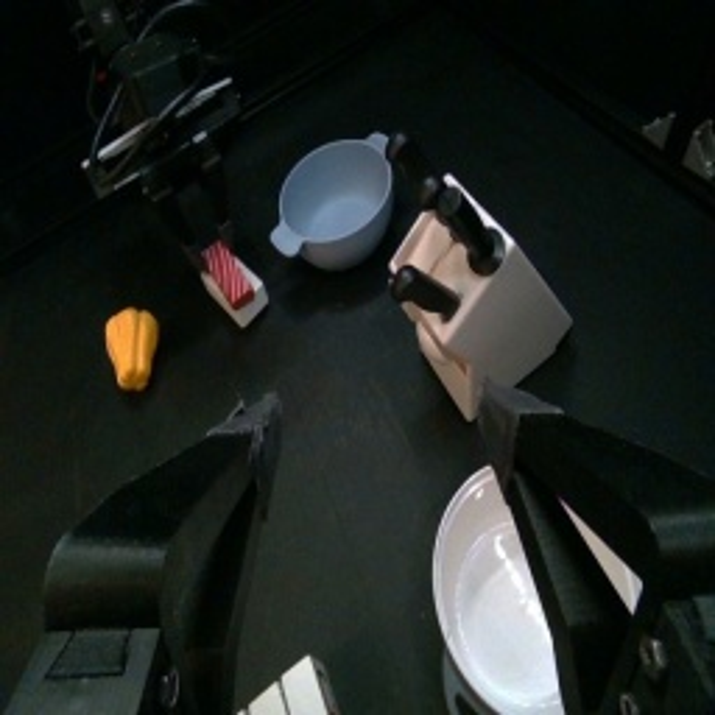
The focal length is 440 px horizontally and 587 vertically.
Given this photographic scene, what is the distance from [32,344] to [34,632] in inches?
10.95

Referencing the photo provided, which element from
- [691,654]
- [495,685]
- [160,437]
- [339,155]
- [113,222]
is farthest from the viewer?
[113,222]

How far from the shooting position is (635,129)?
423mm

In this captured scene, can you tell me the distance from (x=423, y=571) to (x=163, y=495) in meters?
0.252

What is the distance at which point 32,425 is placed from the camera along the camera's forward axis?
1.477ft

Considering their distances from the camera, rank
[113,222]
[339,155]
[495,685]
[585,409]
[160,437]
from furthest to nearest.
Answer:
[113,222] → [339,155] → [160,437] → [585,409] → [495,685]

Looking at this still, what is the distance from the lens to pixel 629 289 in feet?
1.229

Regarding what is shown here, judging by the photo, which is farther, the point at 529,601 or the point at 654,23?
the point at 654,23

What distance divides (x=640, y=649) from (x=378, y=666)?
0.237m

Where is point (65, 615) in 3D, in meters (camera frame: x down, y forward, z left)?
(0.031, 0.069, 0.047)

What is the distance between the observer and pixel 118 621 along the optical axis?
69mm

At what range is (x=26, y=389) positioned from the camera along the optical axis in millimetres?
478

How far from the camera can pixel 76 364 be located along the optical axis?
482 millimetres

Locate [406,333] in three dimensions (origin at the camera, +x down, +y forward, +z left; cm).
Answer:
(-1.6, 40.9, -4.3)

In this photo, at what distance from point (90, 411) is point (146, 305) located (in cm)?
11.0

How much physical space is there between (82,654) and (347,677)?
9.83 inches

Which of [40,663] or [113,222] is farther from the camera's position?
[113,222]

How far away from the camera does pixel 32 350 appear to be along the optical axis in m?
0.509

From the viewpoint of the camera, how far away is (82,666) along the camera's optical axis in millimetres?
67

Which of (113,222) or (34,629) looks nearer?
(34,629)

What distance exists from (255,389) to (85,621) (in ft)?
1.147

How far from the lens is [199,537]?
0.084 metres

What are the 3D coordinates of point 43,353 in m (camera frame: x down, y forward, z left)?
(-0.003, 0.504, 0.367)
